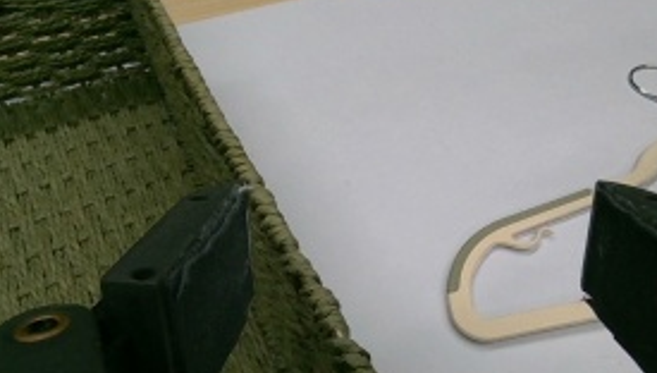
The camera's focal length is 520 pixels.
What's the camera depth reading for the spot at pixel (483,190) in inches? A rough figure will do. around 12 inches
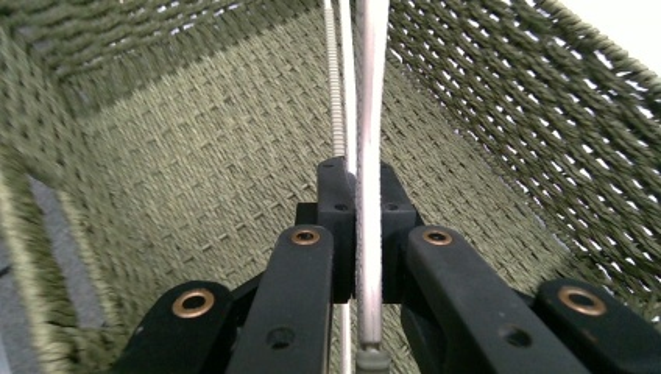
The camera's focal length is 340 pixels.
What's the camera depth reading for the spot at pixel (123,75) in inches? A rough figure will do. around 11 inches
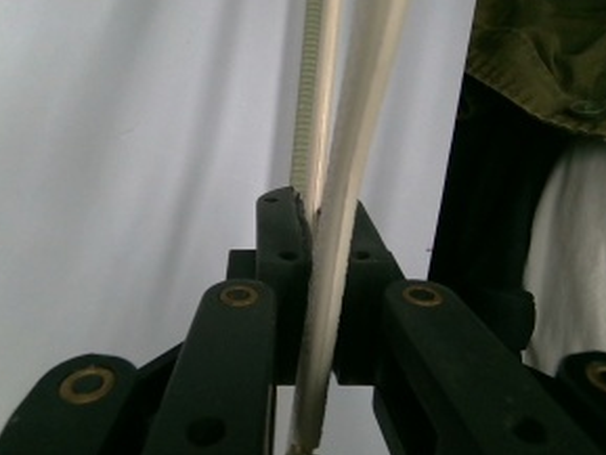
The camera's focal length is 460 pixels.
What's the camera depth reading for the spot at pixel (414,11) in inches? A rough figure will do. around 8 inches
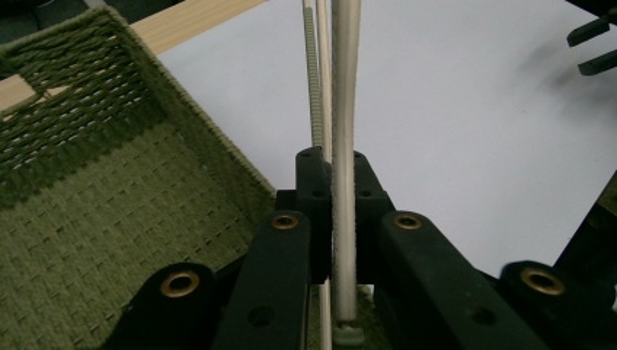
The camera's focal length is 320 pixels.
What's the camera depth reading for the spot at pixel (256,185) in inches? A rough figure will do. around 8 inches
